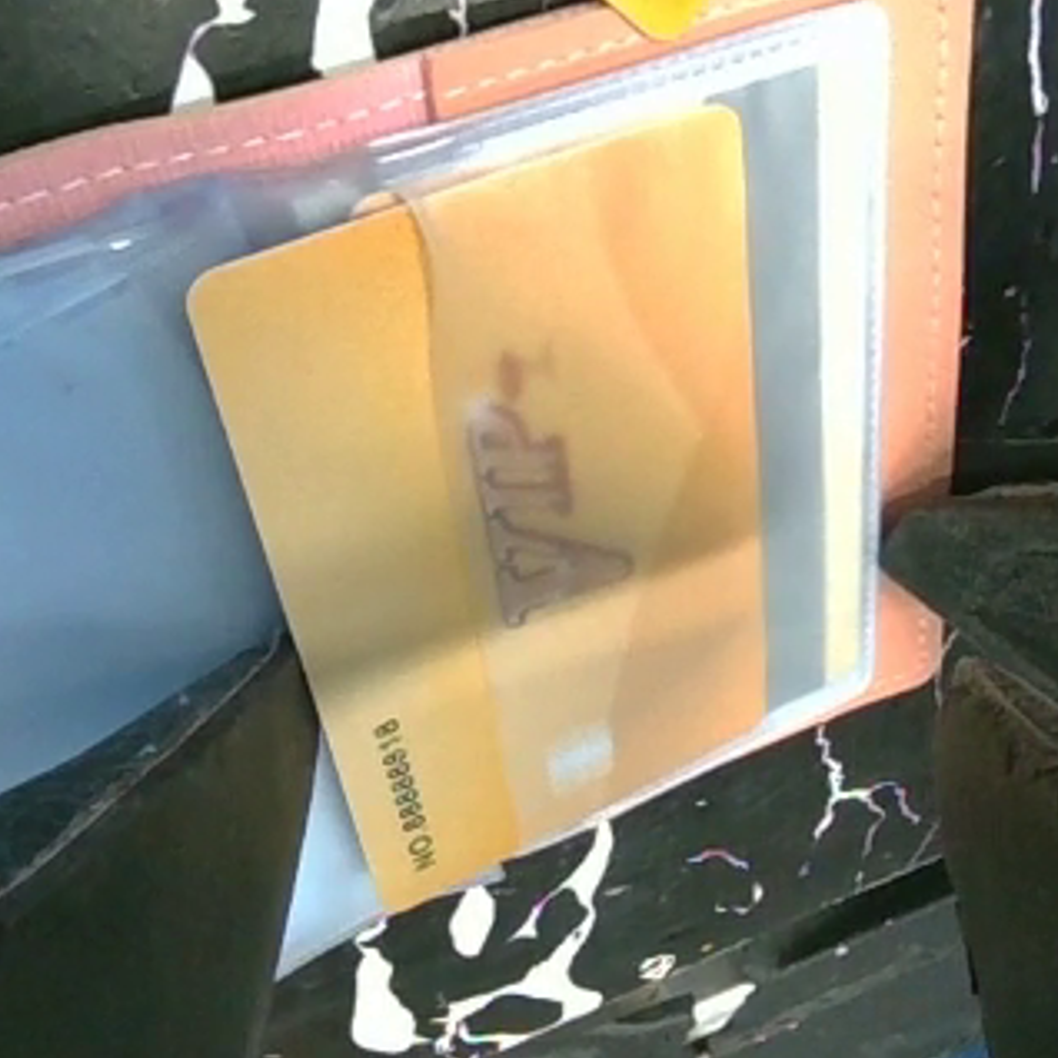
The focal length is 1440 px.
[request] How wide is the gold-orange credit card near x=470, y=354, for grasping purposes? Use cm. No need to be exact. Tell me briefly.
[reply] Probably around 5 centimetres.
